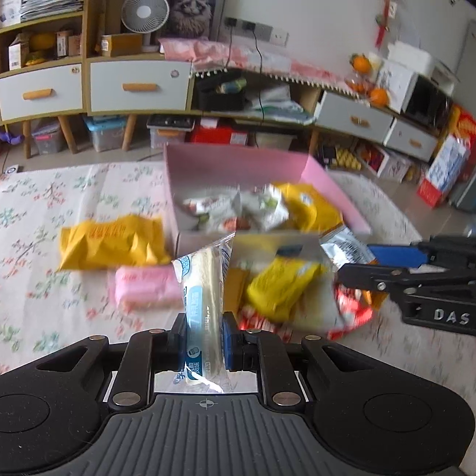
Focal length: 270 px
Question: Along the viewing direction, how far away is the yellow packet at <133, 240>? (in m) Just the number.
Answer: 0.253

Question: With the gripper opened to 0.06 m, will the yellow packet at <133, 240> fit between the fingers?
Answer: Yes

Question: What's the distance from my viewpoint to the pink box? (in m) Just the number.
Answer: 0.410

